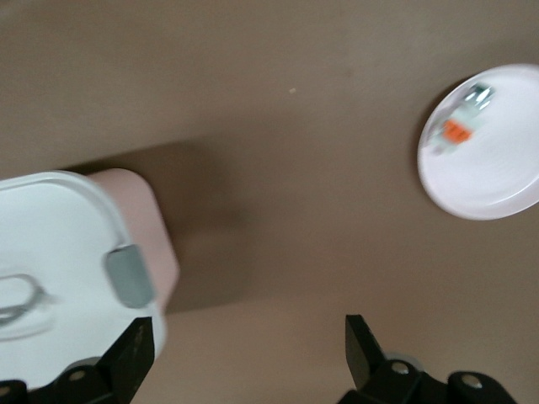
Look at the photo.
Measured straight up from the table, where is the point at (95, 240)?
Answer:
It's 15.5 centimeters up.
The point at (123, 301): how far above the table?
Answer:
It's 15.7 centimeters up.
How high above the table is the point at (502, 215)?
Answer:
It's 1.8 centimeters up.
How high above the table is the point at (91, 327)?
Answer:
It's 15.5 centimeters up.
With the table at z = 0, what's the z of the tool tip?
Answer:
The drop is 29.2 centimeters.
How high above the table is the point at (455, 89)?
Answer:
Its height is 2.0 centimeters.
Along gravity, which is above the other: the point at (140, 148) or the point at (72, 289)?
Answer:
The point at (72, 289) is higher.
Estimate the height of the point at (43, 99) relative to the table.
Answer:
Its height is 0.0 centimeters.
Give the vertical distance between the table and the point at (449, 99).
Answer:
It's 1.7 centimeters up.
